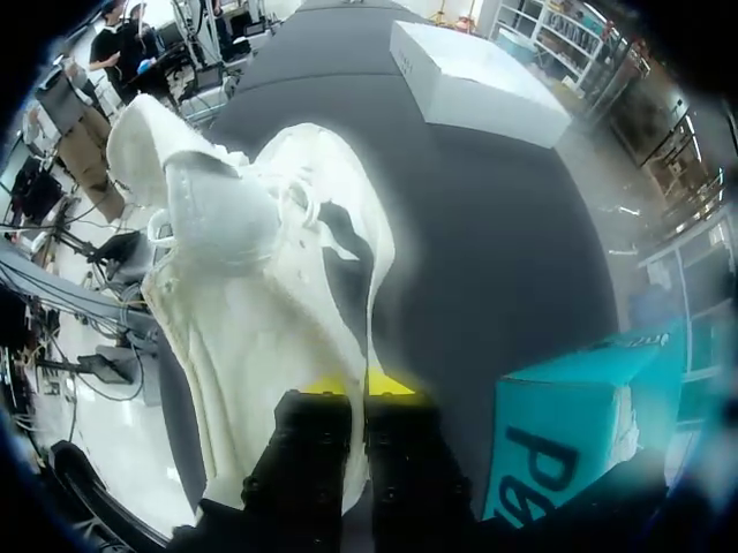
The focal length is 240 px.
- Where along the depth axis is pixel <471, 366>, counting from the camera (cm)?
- Pixel <471, 366> sits about 22 cm away.
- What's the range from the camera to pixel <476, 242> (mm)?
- Depth: 265 mm.
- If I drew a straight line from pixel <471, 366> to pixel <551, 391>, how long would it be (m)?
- roughly 0.10 m
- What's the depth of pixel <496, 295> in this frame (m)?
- 0.25 m, roughly.
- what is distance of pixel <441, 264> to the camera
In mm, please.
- Its depth is about 256 mm.
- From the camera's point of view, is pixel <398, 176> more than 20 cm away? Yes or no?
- Yes.
